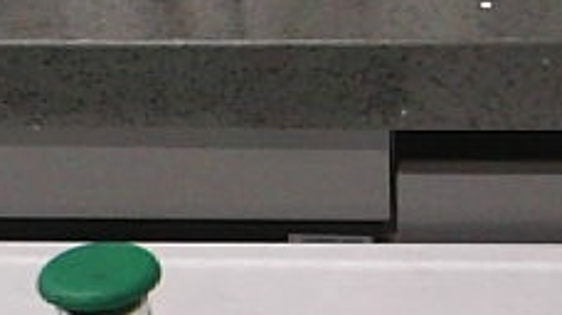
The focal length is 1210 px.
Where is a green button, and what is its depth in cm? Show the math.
Pixel: (104, 276)
Edge pixels: (40, 279), (158, 279)
Size in the image = 158 - 40 = 118 px
True size ≈ 3.6 cm
Depth = focal length × true size / size in the image = 1210 × 3.6 / 118 = 36.9 cm
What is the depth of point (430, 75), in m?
0.502
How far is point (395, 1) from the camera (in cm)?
54.5
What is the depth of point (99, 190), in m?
0.561
